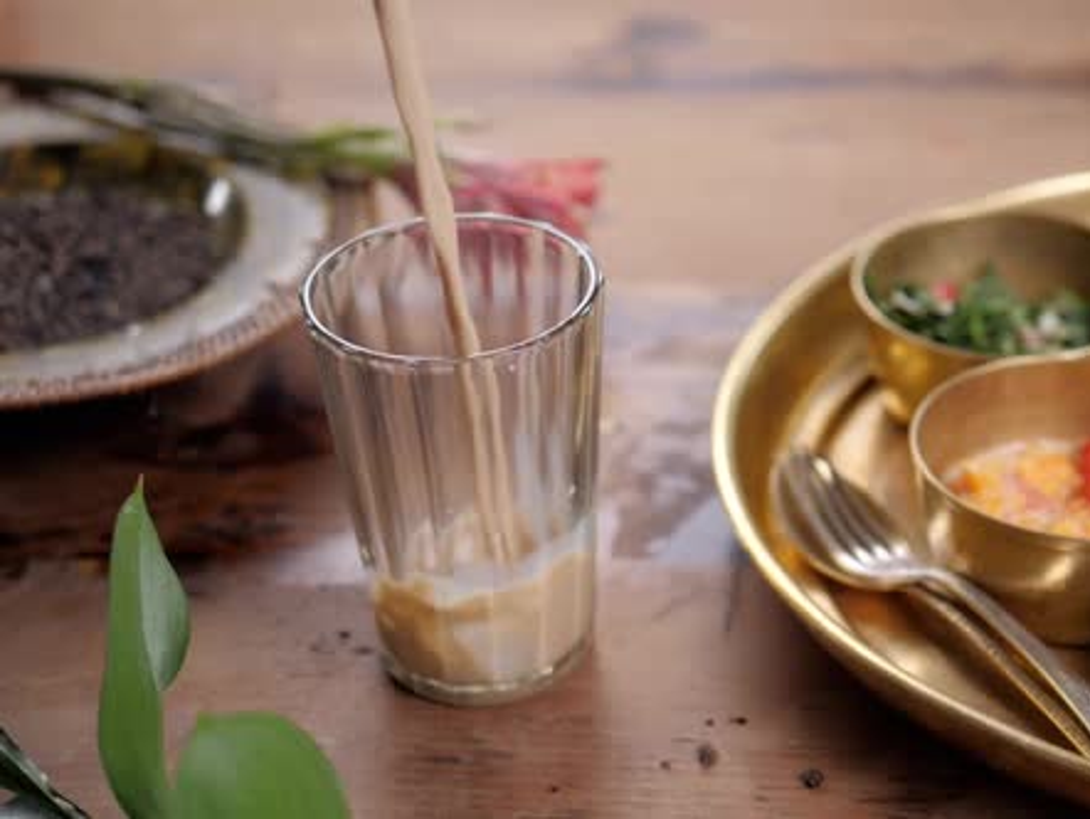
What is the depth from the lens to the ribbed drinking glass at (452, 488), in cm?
61.2
